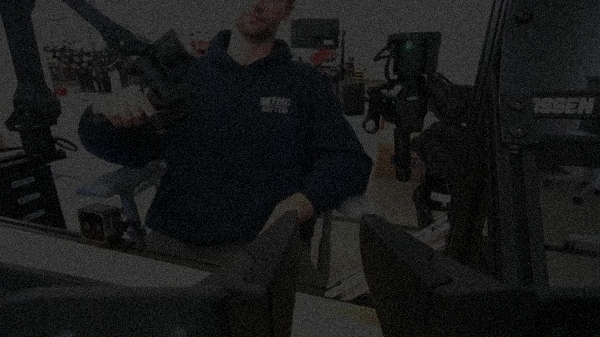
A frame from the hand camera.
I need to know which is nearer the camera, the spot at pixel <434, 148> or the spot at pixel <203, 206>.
the spot at pixel <434, 148>

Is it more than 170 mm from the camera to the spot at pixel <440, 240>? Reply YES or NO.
YES

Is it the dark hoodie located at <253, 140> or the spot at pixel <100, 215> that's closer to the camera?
the spot at pixel <100, 215>

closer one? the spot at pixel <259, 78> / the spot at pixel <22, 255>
the spot at pixel <22, 255>

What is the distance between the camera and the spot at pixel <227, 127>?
565 mm

